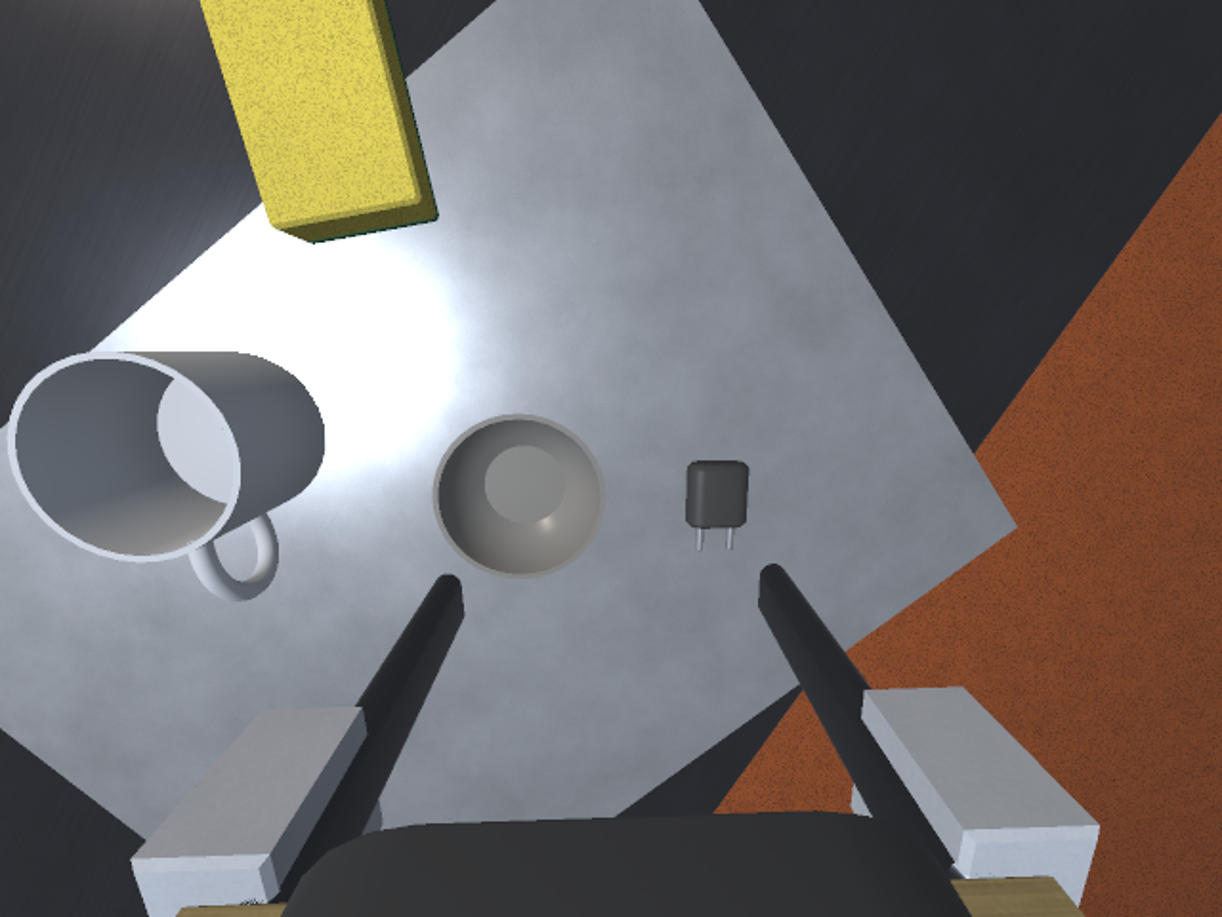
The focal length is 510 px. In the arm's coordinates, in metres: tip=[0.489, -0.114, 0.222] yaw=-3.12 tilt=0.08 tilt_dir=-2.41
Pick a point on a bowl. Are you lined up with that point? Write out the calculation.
Bowl: at (518, 495)
Going straight down, the gripper lands at: (592, 478)
Error right in the image ~ -0.044 m
Error up in the image ~ -0.014 m
Image right, in the arm's axes = (cos(yaw), sin(yaw)) = (cos(-3.12), sin(-3.12)) = (-1.000, -0.022)
Image up, in the arm's axes = (-sin(yaw), cos(yaw)) = (0.022, -1.000)
Move = error right * image right + error up * image up = -0.044 * (-1.000, -0.022) + (-0.014) * (0.022, -1.000) = (0.044, 0.015) m
Target = tip + move = (0.489, -0.114) + (0.044, 0.015) = (0.533, -0.099) m
Length of the move = sqrt(0.044**2 + 0.015**2) = 0.046 m
Lined up (within 0.02 m)? 0.046 >= 0.02, so no
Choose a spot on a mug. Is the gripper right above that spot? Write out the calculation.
Mug: at (167, 455)
Going straight down, the gripper lands at: (592, 478)
Error right in the image ~ -0.237 m
Error up in the image ~ 0.020 m
Image right, in the arm's axes = (cos(yaw), sin(yaw)) = (cos(-3.12), sin(-3.12)) = (-1.000, -0.022)
Image up, in the arm's axes = (-sin(yaw), cos(yaw)) = (0.022, -1.000)
Move = error right * image right + error up * image up = -0.237 * (-1.000, -0.022) + 0.020 * (0.022, -1.000) = (0.237, -0.015) m
Target = tip + move = (0.489, -0.114) + (0.237, -0.015) = (0.726, -0.129) m
Length of the move = sqrt(0.237**2 + (-0.015)**2) = 0.237 m
Lined up (within 0.02 m)? 0.237 >= 0.02, so no
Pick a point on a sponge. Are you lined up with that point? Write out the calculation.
Sponge: at (323, 115)
Going straight down, the gripper lands at: (592, 478)
Error right in the image ~ -0.115 m
Error up in the image ~ 0.178 m
Image right, in the arm's axes = (cos(yaw), sin(yaw)) = (cos(-3.12), sin(-3.12)) = (-1.000, -0.022)
Image up, in the arm's axes = (-sin(yaw), cos(yaw)) = (0.022, -1.000)
Move = error right * image right + error up * image up = -0.115 * (-1.000, -0.022) + 0.178 * (0.022, -1.000) = (0.119, -0.175) m
Target = tip + move = (0.489, -0.114) + (0.119, -0.175) = (0.608, -0.289) m
Length of the move = sqrt(0.119**2 + (-0.175)**2) = 0.212 m
Lined up (within 0.02 m)? 0.212 >= 0.02, so no
